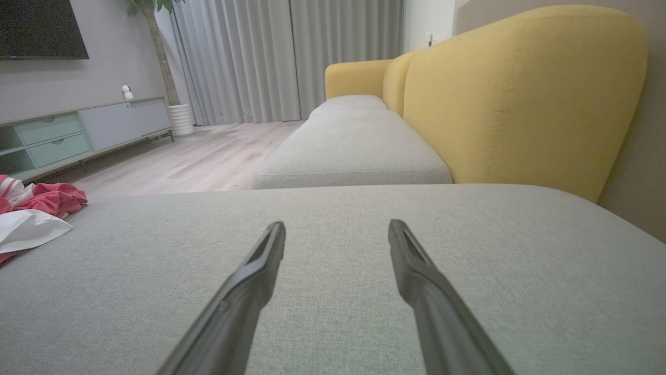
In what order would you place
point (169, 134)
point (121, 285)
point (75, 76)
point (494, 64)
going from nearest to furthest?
point (121, 285) < point (494, 64) < point (75, 76) < point (169, 134)

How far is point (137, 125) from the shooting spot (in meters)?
2.41

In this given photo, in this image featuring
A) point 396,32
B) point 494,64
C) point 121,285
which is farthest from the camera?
point 396,32

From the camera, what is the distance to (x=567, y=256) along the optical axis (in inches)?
10.59

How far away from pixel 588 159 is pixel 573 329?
0.54 metres

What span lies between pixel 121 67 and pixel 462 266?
367.8 cm

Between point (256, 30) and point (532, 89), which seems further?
point (256, 30)

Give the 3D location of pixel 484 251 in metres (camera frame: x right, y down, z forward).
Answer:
(0.166, 0.048, 0.280)

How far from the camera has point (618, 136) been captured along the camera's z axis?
20.01 inches

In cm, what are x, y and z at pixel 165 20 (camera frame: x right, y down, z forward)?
(-212.6, -238.8, 314.2)

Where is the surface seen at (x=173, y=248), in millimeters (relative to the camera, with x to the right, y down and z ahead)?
(-201, 50, 319)

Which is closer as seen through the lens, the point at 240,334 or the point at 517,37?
the point at 240,334

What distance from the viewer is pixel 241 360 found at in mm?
67

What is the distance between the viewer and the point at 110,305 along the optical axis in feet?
0.80

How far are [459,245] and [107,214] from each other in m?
0.56

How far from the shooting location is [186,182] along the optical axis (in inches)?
65.62

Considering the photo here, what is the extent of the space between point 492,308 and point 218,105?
4322 millimetres

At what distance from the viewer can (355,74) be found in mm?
2676

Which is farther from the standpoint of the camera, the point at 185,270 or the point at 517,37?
the point at 517,37

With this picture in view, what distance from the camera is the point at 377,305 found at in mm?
226

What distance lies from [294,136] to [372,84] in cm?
201.1

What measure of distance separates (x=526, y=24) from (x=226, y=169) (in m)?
1.80

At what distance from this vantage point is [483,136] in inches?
22.73
